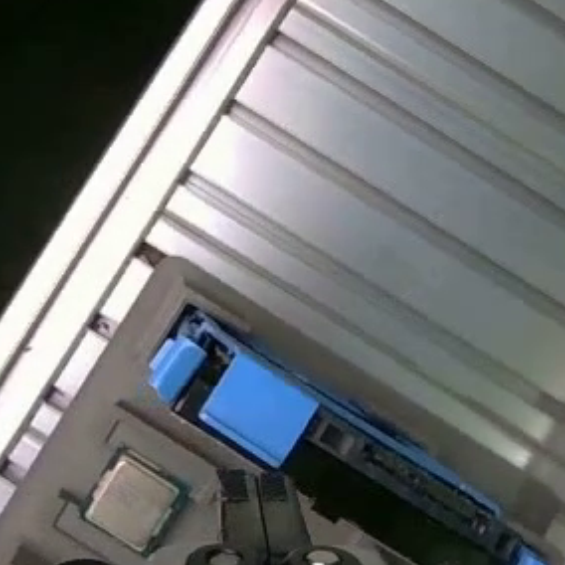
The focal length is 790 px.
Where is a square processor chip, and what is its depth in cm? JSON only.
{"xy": [130, 500], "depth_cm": 34.4}
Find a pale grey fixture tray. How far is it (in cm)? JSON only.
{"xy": [76, 422], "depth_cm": 35.8}
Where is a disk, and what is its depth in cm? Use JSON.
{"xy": [265, 414], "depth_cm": 21.1}
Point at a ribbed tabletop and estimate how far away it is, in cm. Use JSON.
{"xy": [524, 76], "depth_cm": 38.0}
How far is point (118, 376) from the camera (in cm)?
36.0
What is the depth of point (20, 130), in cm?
120.1
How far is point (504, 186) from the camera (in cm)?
37.8
